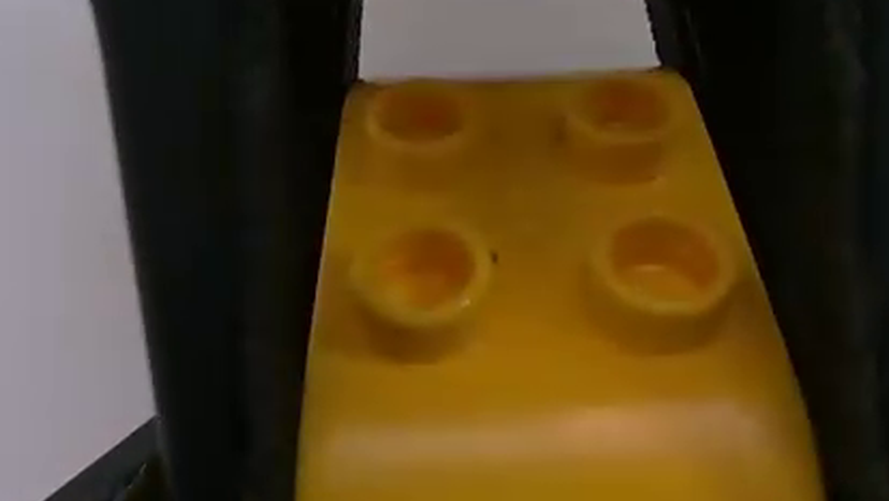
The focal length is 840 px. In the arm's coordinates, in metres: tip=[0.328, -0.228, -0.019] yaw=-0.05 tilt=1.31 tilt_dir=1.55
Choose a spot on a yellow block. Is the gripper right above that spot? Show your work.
Yellow block: pixel (557, 426)
Spot straight below the gripper: (460, 456)
Offset right in the picture ~ 0.010 m
Offset up in the picture ~ -0.022 m, ignoring height (the point only appears above the landing spot because of the viewpoint)
Picture right, in the arm's axes = (cos(yaw), sin(yaw)) = (cos(-0.05), sin(-0.05)) = (0.999, -0.050)
Picture up, in the arm's axes = (-sin(yaw), cos(yaw)) = (0.050, 0.999)
Move = offset right * picture right + offset up * picture up = 0.010 * (0.999, -0.050) + (-0.022) * (0.050, 0.999) = (0.009, -0.022) m
Target = tip + move = (0.328, -0.228) + (0.009, -0.022) = (0.337, -0.250) m
Distance to move = sqrt(0.009**2 + (-0.022)**2) = 0.024 m
Lined up (within 0.02 m)? 0.024 >= 0.02, so no
